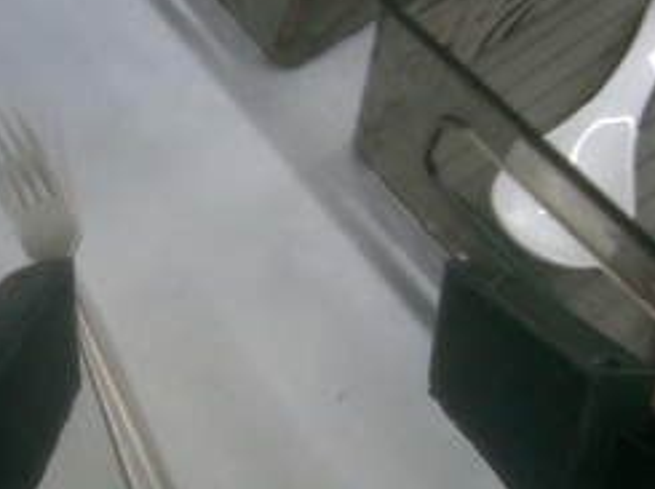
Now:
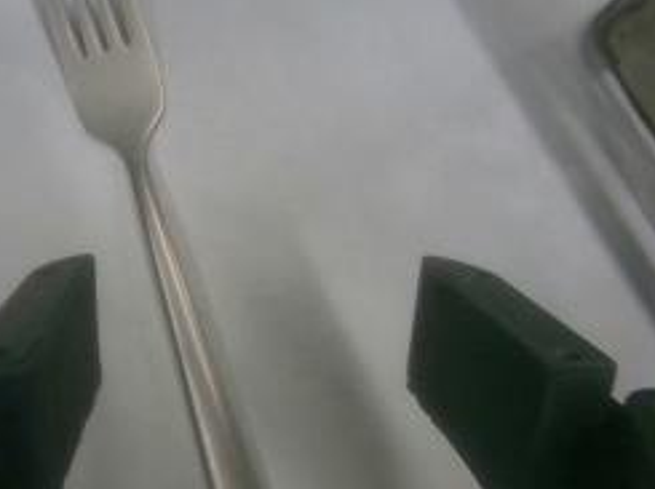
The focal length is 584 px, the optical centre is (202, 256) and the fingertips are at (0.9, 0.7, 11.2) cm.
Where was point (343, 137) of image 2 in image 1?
[203, 237]
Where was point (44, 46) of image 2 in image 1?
out of view
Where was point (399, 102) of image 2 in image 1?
[237, 208]
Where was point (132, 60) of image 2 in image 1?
[56, 207]
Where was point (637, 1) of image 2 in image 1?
[376, 123]
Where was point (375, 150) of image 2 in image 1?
[225, 242]
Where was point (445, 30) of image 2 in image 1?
[260, 158]
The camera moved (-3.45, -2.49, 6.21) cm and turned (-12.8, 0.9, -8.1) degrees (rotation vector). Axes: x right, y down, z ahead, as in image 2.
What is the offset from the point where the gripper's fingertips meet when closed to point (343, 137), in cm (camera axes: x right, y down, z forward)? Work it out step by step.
In image 1: (203, 237)
Lens distortion: small
Without the rotation = (203, 237) rotated by (12.8, -0.9, 8.1) degrees = (206, 103)
Shift in x = 206 - 343 = -137 px
Pixels from centre = 206 - 202 = 4 px
Depth = (focal length × move right - pixels from centre × move ahead) / shift = (584 × (-3.45) - 4 × 6.21) / (-137) = (-2014.8 - 24.84) / (-137) = -2039.64 / (-137) = 14.9 cm
Right of the camera = (x - centre x) × depth / focal length = (343 - 202) × 14.9 / 584 = 3.6 cm
Down from the camera = (y - centre y) × depth / focal length = (137 - 256) × 14.9 / 584 = -3.0 cm
Offset = (right, down, depth) - fingertips = (3.6, -3.0, 14.9) - (0.9, 0.7, 11.2) = (2.7, -3.7, 3.7) cm
Is that point where the fingertips would close? no
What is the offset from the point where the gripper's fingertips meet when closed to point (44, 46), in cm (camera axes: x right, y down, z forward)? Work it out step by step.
In image 1: out of view, so can't triangulate
Depth ≈ 15.4 cm
Right of the camera = (x - centre x) × depth / focal length = (44 - 202) × 15.4 / 584 = -4.2 cm
Down from the camera = (y - centre y) × depth / focal length = (46 - 256) × 15.4 / 584 = -5.5 cm
Offset = (right, down, depth) - fingertips = (-4.2, -5.5, 15.4) - (0.9, 0.7, 11.2) = (-5.1, -6.2, 4.2) cm
Is that point where the fingertips would close? no
